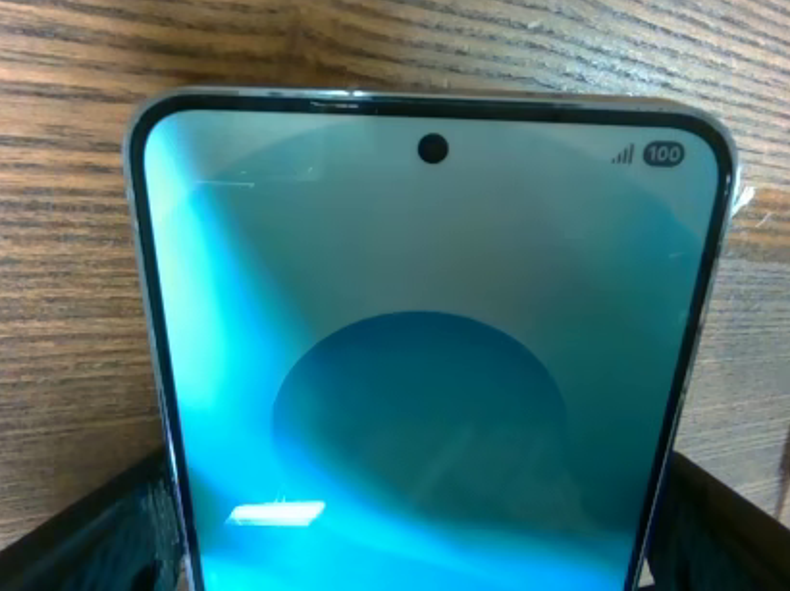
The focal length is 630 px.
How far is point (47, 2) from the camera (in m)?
0.068
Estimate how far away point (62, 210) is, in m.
0.077
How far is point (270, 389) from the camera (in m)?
0.074
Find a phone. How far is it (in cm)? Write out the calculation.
Location: (426, 258)
Opposite edges: (153, 347), (694, 347)
Apparent size = 694 - 153 = 541 px
Real size ~ 6.4 cm
Distance = focal length * real size / apparent size = 630 * 6.4 / 541 = 7.5 cm
